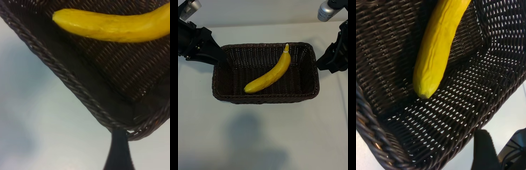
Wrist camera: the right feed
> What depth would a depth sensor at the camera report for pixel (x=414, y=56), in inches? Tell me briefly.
I'd estimate 7.0 inches.
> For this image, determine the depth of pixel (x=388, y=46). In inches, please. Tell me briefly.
Close to 6.3 inches.
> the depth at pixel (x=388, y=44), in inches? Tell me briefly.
Its depth is about 6.3 inches.
